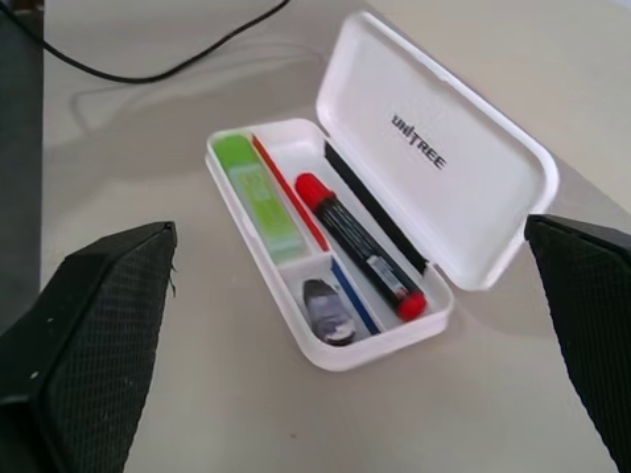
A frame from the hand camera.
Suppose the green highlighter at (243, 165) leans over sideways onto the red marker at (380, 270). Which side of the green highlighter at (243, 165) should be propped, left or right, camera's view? Right.
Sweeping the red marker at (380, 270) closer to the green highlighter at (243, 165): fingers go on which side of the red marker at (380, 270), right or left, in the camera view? Right.
